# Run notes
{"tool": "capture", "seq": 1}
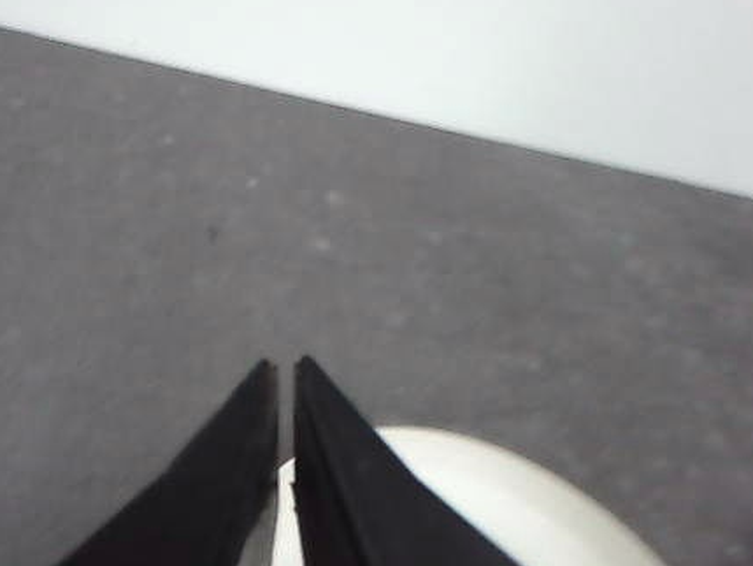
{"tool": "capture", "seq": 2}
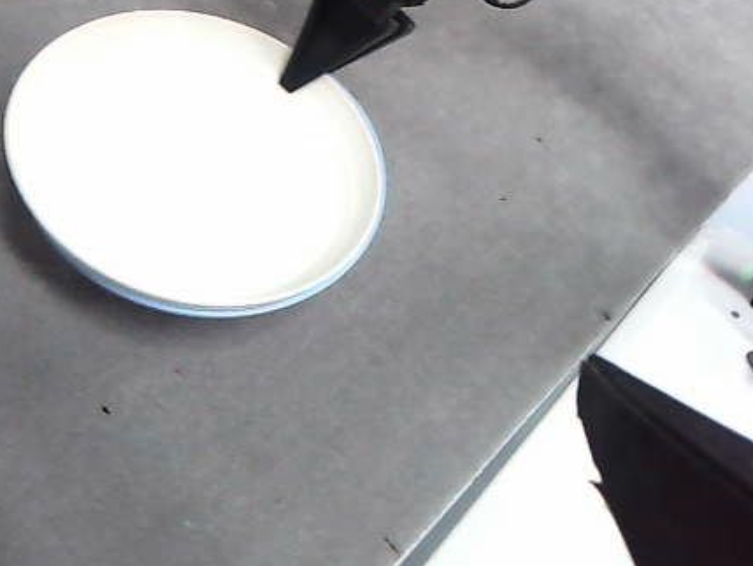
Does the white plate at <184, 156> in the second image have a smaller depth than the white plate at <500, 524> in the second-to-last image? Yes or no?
no

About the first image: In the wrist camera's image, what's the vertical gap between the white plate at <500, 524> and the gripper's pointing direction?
down 7.8 inches

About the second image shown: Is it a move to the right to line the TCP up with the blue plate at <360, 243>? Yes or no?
yes

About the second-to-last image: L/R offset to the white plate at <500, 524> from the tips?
right 3.8 inches

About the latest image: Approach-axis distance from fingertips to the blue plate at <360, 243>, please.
12.6 inches

